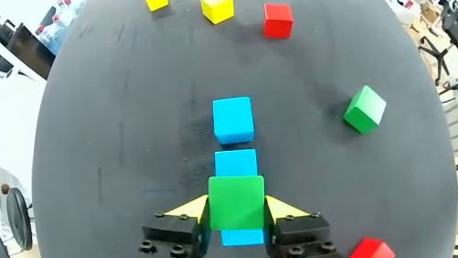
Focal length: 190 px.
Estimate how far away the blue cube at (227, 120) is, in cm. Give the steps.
Physical size: about 3.0 cm
Opposite edges: (214, 122), (252, 119)
Size in pixels = sqrt((252 - 214)^2 + (122 - 119)^2) = 38 px
Distance from the camera = focal length * physical size / size in pixels = 190 * 3.0 / 38 = 15.0 cm
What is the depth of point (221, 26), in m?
0.219
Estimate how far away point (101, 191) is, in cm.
16.1
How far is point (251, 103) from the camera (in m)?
0.185
